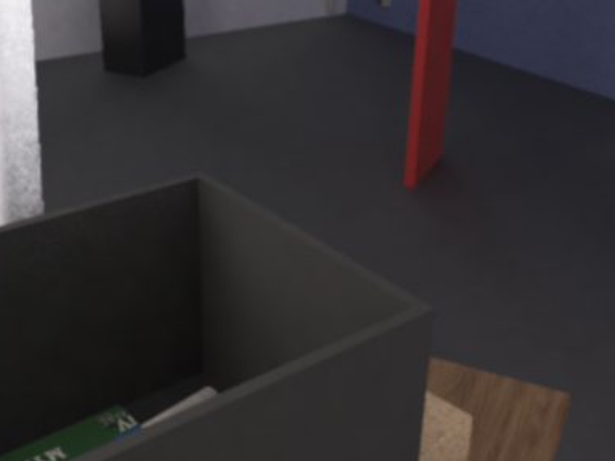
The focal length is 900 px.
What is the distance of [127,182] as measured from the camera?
113.79 inches

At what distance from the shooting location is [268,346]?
80.7cm

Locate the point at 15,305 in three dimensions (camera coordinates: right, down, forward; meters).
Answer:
(-0.244, 0.063, 0.753)

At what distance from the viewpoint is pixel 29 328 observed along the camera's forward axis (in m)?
0.771

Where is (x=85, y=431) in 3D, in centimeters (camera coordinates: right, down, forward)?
(-19.6, 17.7, 79.8)

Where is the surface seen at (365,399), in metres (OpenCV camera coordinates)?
(0.040, 0.116, 0.620)

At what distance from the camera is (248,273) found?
801mm

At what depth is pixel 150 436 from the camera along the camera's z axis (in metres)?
0.505

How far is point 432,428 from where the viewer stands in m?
0.760

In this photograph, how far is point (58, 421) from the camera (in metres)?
0.828

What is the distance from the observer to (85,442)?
2.576 feet

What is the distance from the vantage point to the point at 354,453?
63.5 cm
